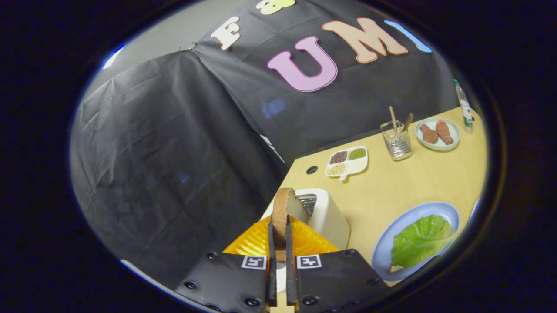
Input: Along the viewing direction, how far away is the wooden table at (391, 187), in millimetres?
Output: 294
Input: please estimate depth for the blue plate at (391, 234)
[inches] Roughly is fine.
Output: 7
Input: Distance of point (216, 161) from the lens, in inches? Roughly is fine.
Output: 24
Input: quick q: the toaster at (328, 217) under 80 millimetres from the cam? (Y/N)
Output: N
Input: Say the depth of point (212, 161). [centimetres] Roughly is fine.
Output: 59
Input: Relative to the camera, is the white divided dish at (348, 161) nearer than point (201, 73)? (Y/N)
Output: Y
